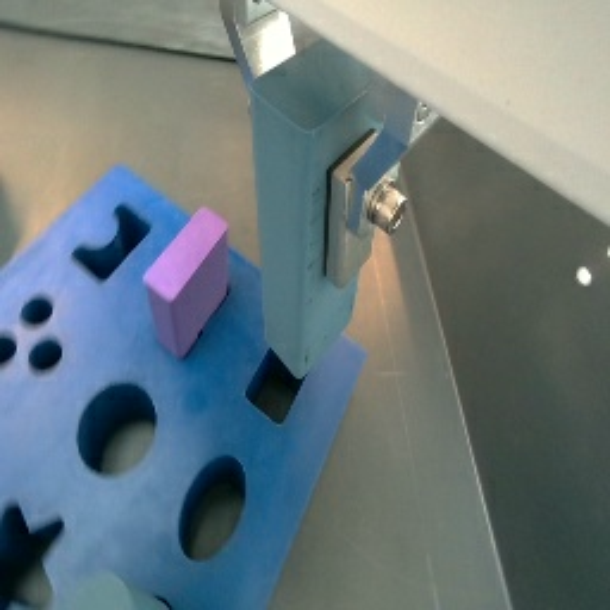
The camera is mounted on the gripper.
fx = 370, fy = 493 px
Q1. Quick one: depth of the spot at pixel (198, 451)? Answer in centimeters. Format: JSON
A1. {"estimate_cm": 21.8}

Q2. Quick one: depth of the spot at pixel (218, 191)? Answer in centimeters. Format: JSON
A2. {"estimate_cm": 37.4}

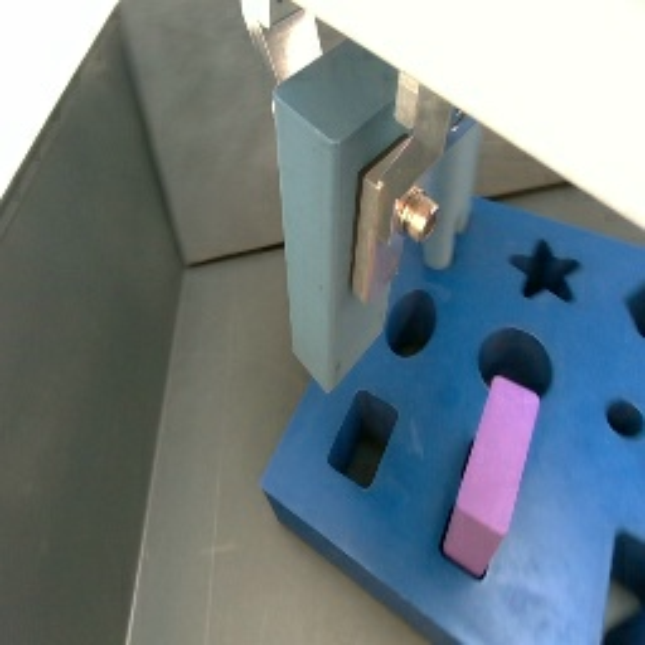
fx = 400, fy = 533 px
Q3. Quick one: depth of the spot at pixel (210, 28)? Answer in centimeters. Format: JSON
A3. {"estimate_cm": 36.6}

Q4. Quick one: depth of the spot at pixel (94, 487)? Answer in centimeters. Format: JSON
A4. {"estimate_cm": 25.5}

